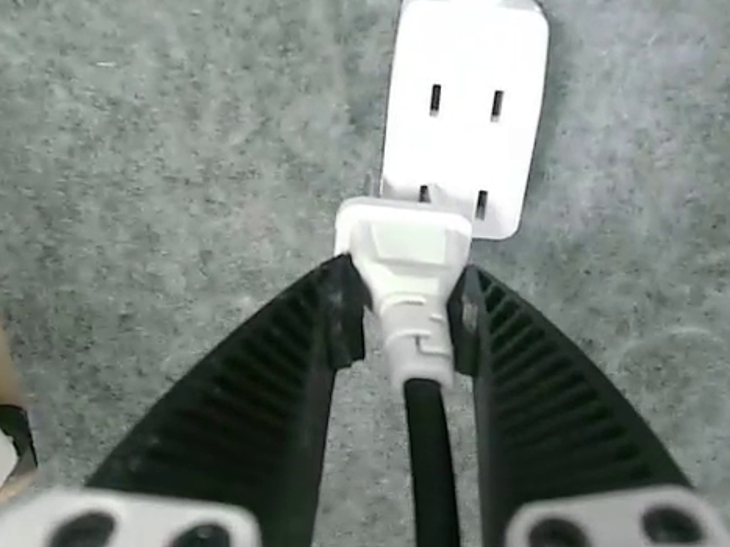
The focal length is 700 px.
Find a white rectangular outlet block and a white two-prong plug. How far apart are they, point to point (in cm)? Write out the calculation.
White rectangular outlet block: pixel (466, 105), depth ≈ 14.0 cm
White two-prong plug: pixel (399, 250), depth ≈ 13.3 cm
Gap in the image plane ≈ 3.1 cm
Depth gap = 14.0 − 13.3 = 0.7 cm
Straight-line distance = √(gap in the image plane² + depth gap²) = √(3.1² + 0.7²) = 3.2 cm
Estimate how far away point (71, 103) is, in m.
0.158
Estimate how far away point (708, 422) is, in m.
0.195
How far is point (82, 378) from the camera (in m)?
0.192
